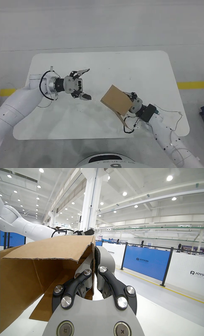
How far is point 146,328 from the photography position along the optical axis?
24.3 cm

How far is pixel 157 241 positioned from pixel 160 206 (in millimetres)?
1856

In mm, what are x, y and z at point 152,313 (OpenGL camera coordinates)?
(247, -279, -313)

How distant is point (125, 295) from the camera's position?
0.220ft

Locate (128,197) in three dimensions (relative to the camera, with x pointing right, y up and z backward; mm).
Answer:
(1622, 2679, -3745)

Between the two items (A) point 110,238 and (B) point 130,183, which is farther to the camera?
(A) point 110,238

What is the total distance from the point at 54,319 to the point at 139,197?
14.796 feet

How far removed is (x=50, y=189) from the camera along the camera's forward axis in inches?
158.27

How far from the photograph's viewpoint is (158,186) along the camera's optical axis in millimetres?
2803

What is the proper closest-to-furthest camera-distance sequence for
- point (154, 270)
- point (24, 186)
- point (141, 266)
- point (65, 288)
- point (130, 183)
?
point (65, 288) → point (154, 270) → point (141, 266) → point (130, 183) → point (24, 186)

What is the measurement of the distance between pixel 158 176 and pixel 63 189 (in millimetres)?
4055

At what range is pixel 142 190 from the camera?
3210mm

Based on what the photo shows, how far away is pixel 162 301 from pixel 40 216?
8.753 m

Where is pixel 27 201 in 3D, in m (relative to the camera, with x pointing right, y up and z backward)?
(-4.664, 3.343, -4.989)

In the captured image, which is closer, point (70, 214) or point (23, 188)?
point (23, 188)

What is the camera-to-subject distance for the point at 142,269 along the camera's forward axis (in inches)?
104.42

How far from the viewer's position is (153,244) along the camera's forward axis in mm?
4305

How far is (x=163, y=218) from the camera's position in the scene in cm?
385.8

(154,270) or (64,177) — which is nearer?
(154,270)

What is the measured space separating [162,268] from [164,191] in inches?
117.85

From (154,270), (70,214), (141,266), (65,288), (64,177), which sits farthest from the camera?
(70,214)

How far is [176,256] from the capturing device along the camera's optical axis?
1.982 metres

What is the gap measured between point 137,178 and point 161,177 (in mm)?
867
